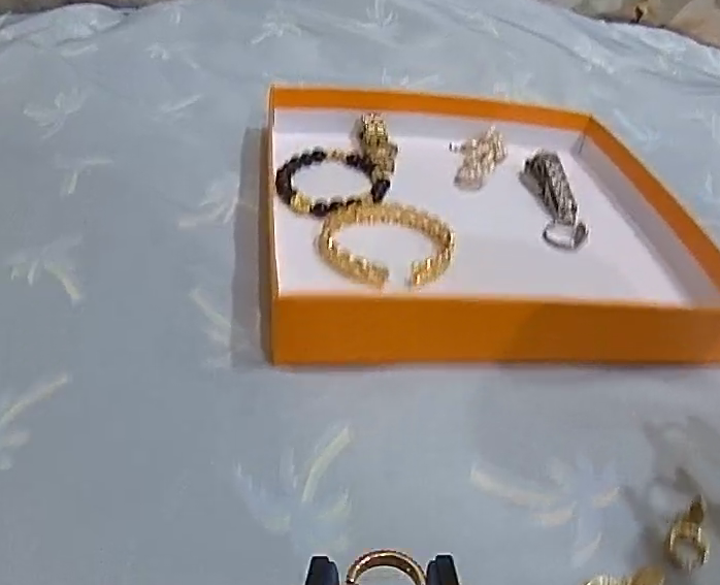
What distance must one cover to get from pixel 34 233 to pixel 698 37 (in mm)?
655

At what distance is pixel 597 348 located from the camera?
23.1 cm

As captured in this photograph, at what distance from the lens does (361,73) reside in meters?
0.455

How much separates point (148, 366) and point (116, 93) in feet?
0.847

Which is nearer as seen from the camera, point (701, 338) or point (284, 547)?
point (284, 547)

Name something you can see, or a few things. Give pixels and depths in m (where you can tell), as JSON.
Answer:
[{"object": "gold cuff bracelet", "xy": [386, 246]}, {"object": "silver watch", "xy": [553, 196], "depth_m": 0.335}, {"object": "orange tray", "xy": [515, 333], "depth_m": 0.222}, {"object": "black bead bracelet", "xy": [331, 181]}, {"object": "gold hoop earring", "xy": [381, 581]}]

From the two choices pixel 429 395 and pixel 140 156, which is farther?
pixel 140 156

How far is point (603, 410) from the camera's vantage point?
219 mm

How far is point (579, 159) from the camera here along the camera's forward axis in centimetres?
39.8

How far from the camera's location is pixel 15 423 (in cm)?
18.7

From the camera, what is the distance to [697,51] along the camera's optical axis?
1.906 feet

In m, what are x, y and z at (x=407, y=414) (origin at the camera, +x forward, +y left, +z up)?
(0.208, -0.016, -0.040)

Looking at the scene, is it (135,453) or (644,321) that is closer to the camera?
(135,453)

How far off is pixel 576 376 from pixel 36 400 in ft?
0.648

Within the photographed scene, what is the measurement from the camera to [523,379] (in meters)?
0.228

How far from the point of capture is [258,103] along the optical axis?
1.325ft

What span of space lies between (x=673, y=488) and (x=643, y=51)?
490 millimetres

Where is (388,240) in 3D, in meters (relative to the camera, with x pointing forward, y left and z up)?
(0.290, -0.013, 0.024)
